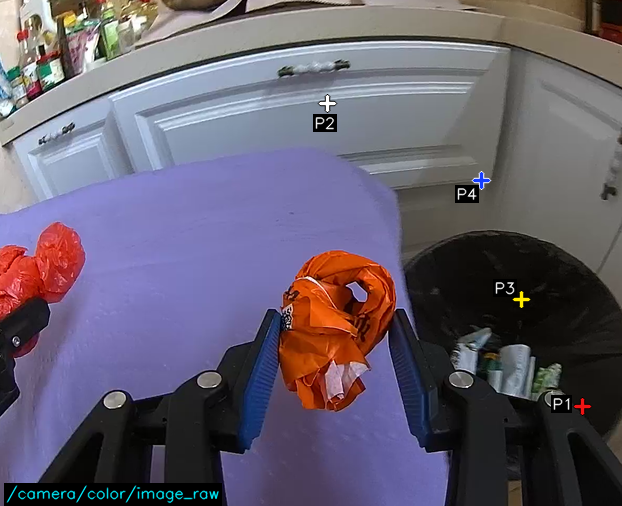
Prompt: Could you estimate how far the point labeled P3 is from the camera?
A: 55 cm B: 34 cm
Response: B

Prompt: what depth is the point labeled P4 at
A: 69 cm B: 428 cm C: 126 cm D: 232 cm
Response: A

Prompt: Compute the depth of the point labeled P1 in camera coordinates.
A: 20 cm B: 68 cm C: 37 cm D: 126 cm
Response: A

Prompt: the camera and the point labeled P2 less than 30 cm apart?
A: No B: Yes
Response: A

